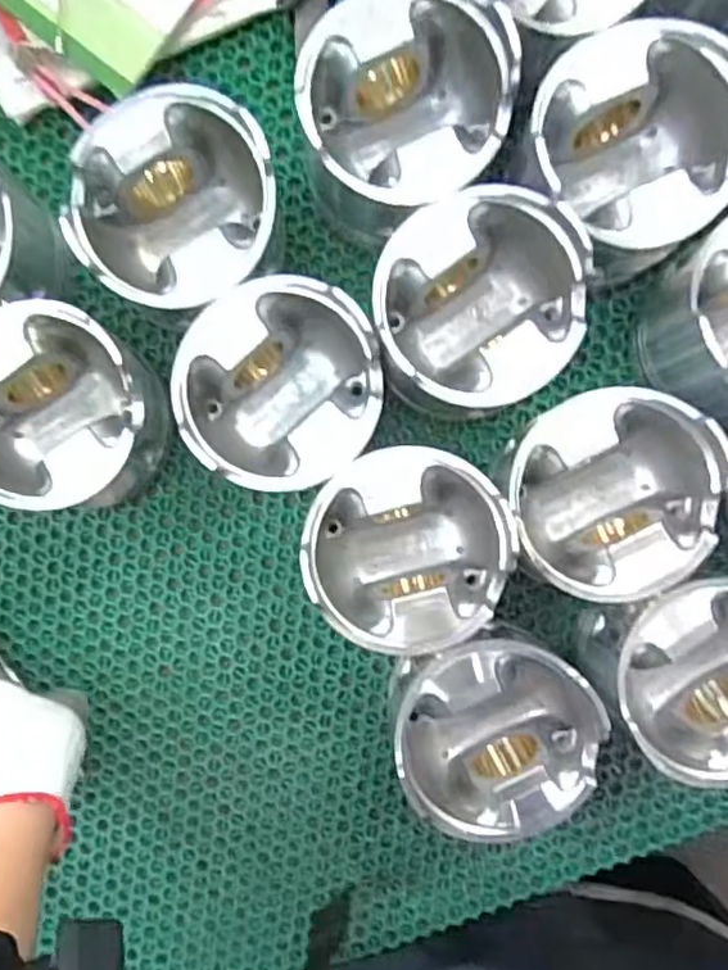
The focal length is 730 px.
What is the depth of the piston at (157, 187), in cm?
42.3
